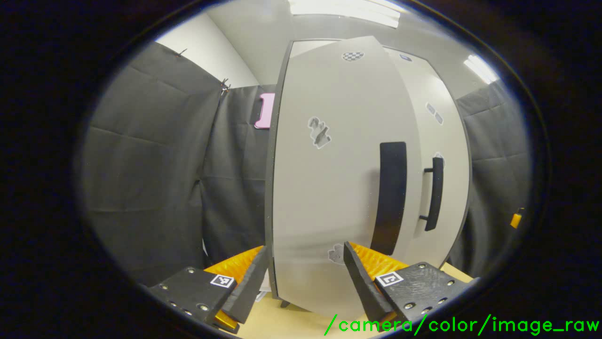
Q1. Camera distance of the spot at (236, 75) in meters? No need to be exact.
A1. The spot at (236, 75) sits about 1.22m away.

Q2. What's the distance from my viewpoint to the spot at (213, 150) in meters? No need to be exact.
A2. It's about 0.85m away.

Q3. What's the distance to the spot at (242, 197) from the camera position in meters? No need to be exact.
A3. About 0.85m from the camera.

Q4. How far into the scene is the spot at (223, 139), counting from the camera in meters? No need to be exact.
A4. 0.86m, roughly.

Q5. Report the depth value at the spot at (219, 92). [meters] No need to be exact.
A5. It's about 0.88m away.

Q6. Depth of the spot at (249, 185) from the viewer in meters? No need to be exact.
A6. About 0.86m from the camera.

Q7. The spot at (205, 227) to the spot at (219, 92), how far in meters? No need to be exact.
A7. I get 1.13m.

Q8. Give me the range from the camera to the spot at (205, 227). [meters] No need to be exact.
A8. Around 0.81m.

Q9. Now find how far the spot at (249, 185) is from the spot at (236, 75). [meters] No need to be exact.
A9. Straight line: 1.44m.

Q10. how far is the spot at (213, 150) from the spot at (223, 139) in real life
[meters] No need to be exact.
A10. Best guess: 0.10m.

